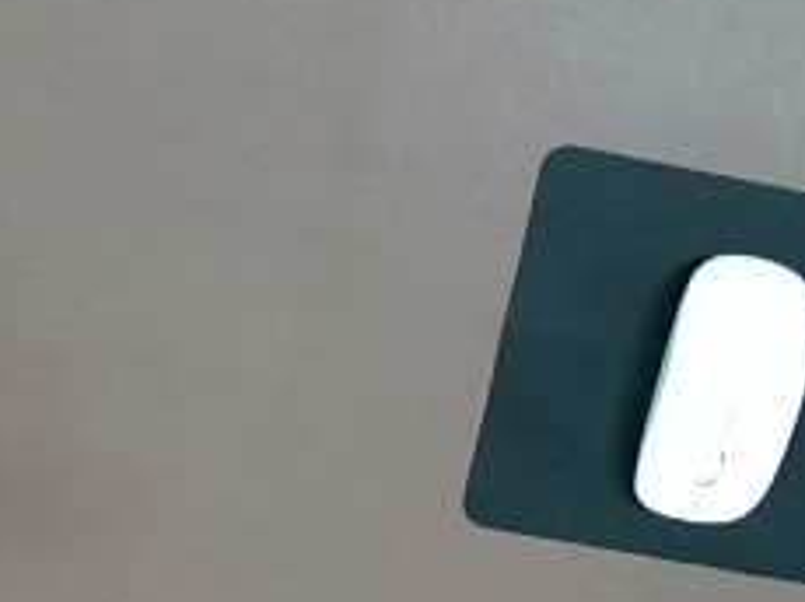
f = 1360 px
Query: The mouse: how wide? No need to be exact.
Result: About 6 cm.
Query: How long would the mouse be if I held it up to a ruler? No need to be exact.
Result: About 11 cm.
Query: Need depth of the mouse from the camera. No need to be exact.
Result: About 54 cm.
